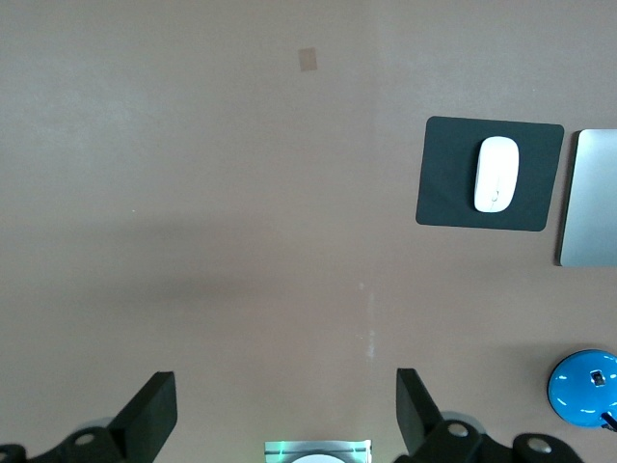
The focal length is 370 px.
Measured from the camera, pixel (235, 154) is 55.7cm away.
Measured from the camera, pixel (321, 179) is 56.6cm away.
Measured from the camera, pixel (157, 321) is 61.7cm away.
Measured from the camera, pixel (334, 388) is 64.6cm away.
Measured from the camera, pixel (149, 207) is 57.5cm away.
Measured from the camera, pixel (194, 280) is 60.1cm away.
